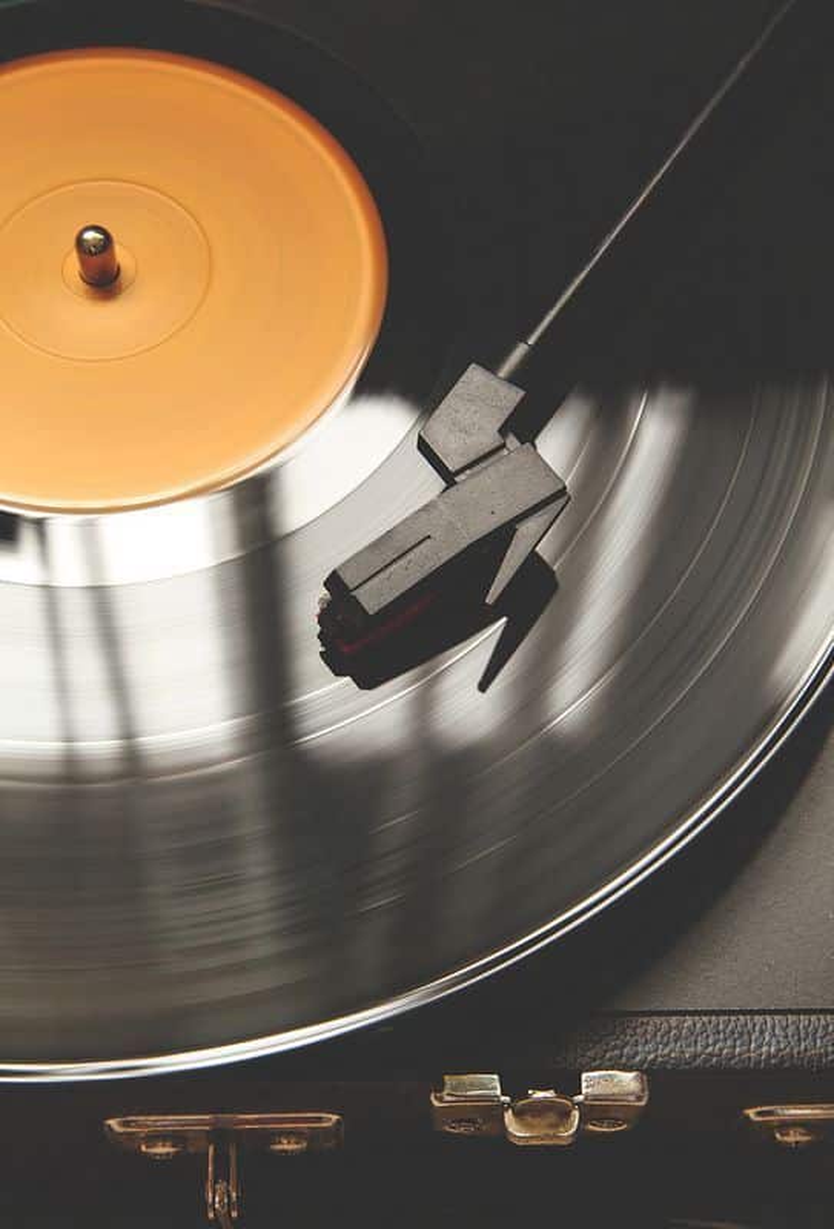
The actual distance between point (x=532, y=496) and the metal latch at (x=539, y=1108) is close to 0.113 meters.
The estimated depth of the metal latch at (x=539, y=1108) from the camera is 0.418 meters.
The distance from the camera to point (x=172, y=583) is 0.446 meters.
From where the picture was taken, point (x=691, y=398) is about 0.458 meters away.
Along the camera's viewing axis, point (x=532, y=496) is 0.433 meters out.
Point (x=572, y=662) has a depth from the camera of 0.433 meters.
Straight-line distance, point (x=172, y=583) to point (x=572, y=662): 0.079 meters.
